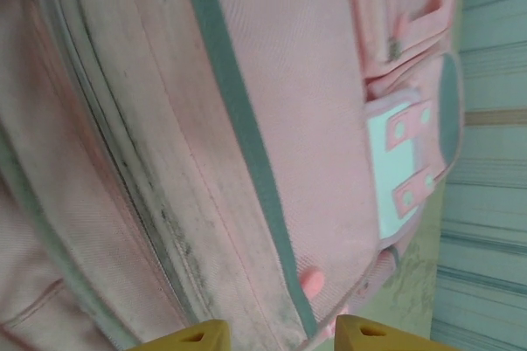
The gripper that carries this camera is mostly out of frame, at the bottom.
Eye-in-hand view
Input: What is the current distance between the fingertips and the pink backpack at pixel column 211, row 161 in centimeters? A rough figure will do. Return JSON.
Output: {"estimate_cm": 7}
